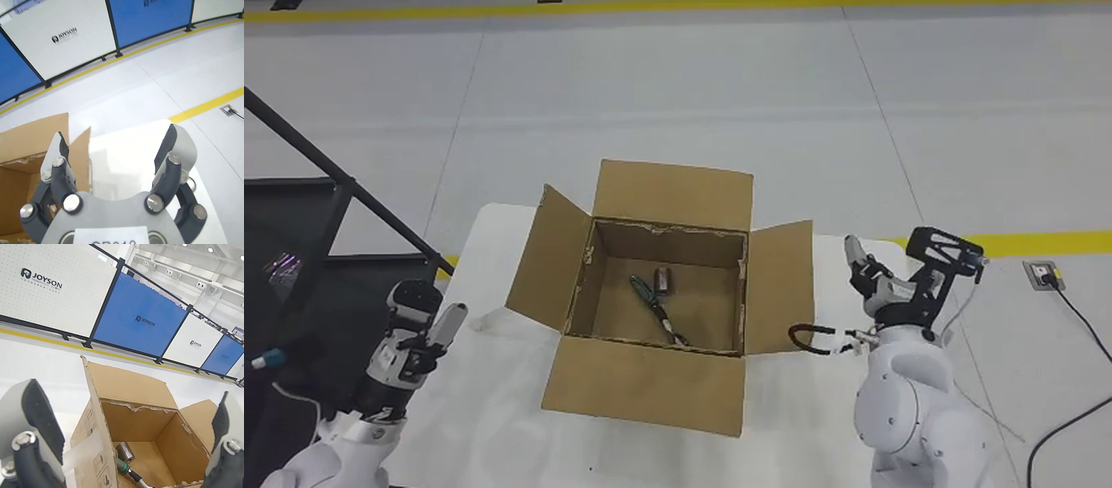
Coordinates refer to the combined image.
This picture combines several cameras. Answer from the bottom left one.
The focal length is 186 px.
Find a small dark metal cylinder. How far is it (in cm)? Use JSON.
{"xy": [125, 451], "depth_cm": 52.7}
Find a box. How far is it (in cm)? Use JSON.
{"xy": [142, 427], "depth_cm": 59.2}
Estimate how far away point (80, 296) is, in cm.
216.6
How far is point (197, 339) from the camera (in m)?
3.593
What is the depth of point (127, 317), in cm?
263.0
